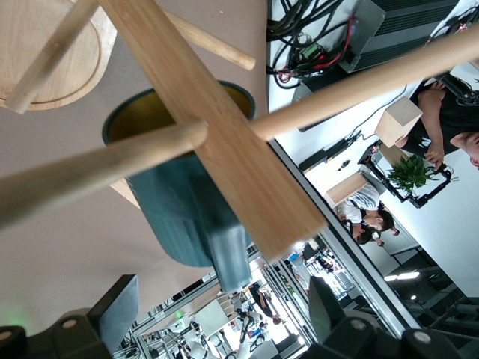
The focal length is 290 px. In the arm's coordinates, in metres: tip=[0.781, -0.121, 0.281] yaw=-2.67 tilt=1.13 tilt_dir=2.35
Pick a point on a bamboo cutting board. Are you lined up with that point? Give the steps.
Bamboo cutting board: pixel (28, 22)
Going straight down, the gripper lands at: (223, 292)
Offset right in the image ≈ -0.024 m
Offset up in the image ≈ 0.014 m
Image right, in the arm's axes = (cos(yaw), sin(yaw)) = (cos(-2.67), sin(-2.67)) = (-0.891, -0.454)
Image up, in the arm's axes = (-sin(yaw), cos(yaw)) = (0.454, -0.891)
Move = offset right · image right + offset up · image up = -0.024 · (-0.891, -0.454) + 0.014 · (0.454, -0.891) = (0.028, -0.002) m
New position = tip + move = (0.781, -0.121) + (0.028, -0.002) = (0.809, -0.123) m
Length of the move = √(0.028² + (-0.002)²) = 0.028 m
Lined up (within 0.02 m)? 0.028 ≥ 0.02, so no
